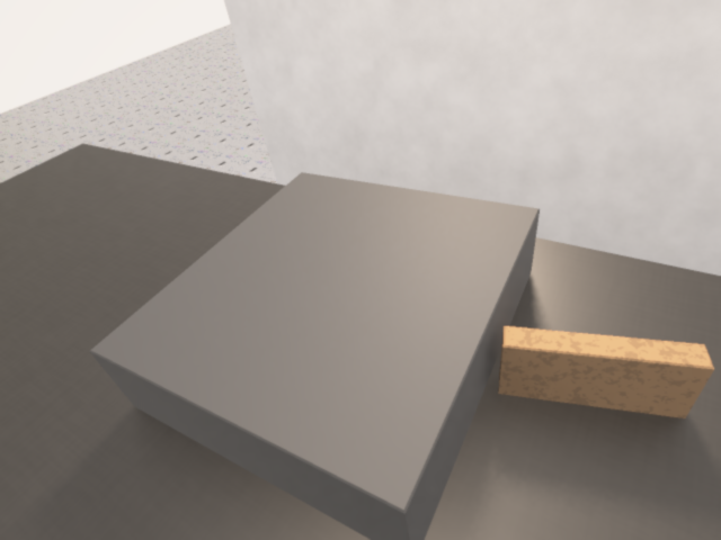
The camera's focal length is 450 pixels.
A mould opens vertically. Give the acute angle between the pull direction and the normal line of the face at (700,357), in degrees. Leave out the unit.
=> 0
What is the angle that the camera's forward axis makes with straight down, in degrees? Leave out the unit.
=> 50
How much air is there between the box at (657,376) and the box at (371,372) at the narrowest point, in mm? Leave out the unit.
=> 4
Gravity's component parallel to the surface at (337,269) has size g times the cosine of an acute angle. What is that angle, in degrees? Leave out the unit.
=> 90
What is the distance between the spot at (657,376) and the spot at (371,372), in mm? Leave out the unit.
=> 135
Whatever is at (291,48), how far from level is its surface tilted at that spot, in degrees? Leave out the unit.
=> 90
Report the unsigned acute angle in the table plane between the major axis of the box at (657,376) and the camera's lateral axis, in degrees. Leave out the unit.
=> 15
